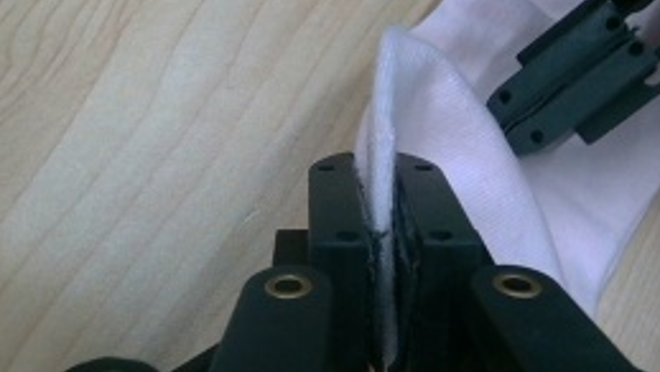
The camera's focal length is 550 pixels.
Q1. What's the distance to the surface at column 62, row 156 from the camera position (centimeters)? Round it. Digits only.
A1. 14

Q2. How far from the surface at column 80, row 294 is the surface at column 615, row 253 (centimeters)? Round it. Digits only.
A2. 13

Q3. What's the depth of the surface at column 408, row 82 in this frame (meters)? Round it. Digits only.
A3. 0.12

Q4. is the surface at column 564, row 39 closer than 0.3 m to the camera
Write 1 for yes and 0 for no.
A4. 1

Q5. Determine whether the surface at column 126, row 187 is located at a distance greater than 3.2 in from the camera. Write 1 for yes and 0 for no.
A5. 1

